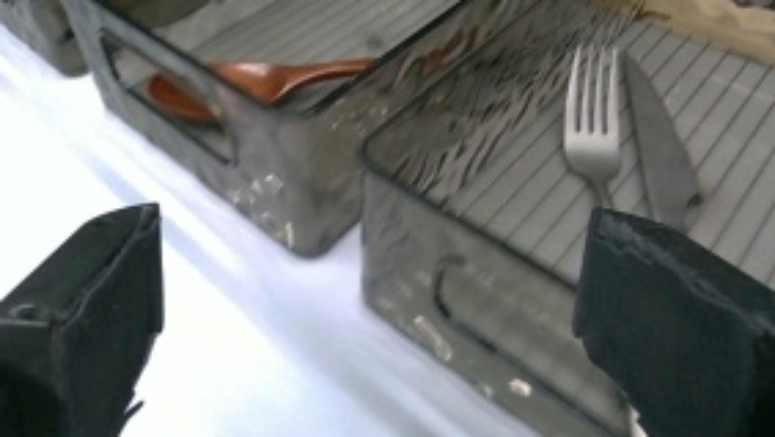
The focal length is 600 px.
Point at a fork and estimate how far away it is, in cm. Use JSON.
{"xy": [592, 125], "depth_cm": 27.3}
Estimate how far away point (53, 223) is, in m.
0.256
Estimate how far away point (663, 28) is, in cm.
32.5
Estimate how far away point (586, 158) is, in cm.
26.1
